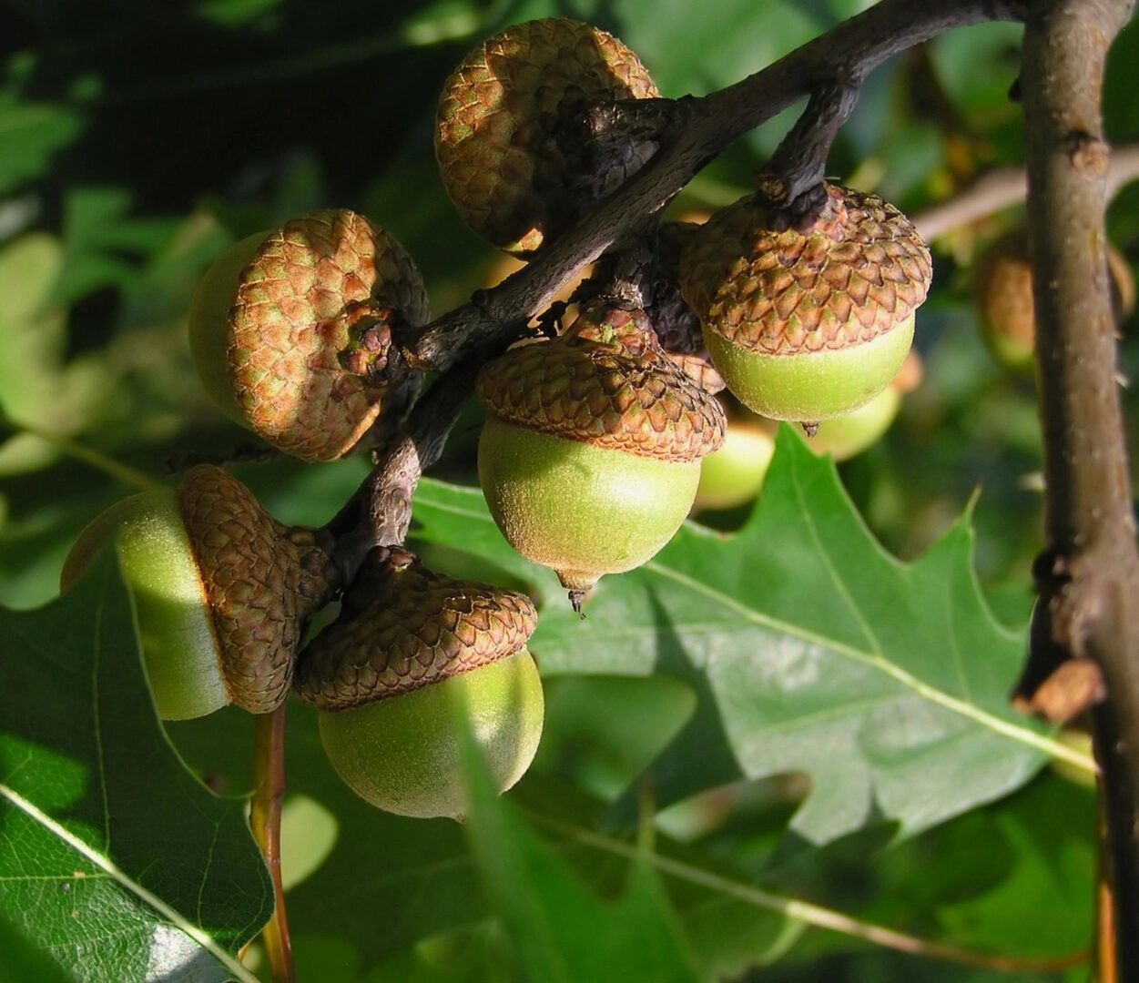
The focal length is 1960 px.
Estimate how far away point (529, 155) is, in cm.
13.8
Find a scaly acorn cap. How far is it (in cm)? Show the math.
Location: (307, 330)
Opposite edges: (259, 433), (359, 214)
Size in pixels = √((359 - 259)² + (433 - 214)²) = 241 px
Actual size ≈ 1.6 cm
Depth = focal length × actual size / size in pixels = 1960 × 1.6 / 241 = 13.0 cm
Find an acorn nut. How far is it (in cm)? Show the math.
Location: (423, 685)
Opposite edges: (414, 558), (429, 815)
Size in pixels = √((429 - 414)² + (815 - 558)²) = 257 px
Actual size ≈ 1.7 cm
Depth = focal length × actual size / size in pixels = 1960 × 1.7 / 257 = 13.0 cm
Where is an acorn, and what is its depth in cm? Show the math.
Location: (594, 445)
Opposite edges: (575, 607), (616, 309)
Size in pixels = √((616 - 575)² + (607 - 309)²) = 301 px
Actual size ≈ 2.0 cm
Depth = focal length × actual size / size in pixels = 1960 × 2.0 / 301 = 13.0 cm
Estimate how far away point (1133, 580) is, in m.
0.109
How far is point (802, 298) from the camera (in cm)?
12.8
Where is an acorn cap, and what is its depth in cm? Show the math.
Location: (806, 273)
Opposite edges: (680, 280), (930, 264)
Size in pixels = √((930 - 680)² + (280 - 264)²) = 251 px
Actual size ≈ 1.7 cm
Depth = focal length × actual size / size in pixels = 1960 × 1.7 / 251 = 13.3 cm
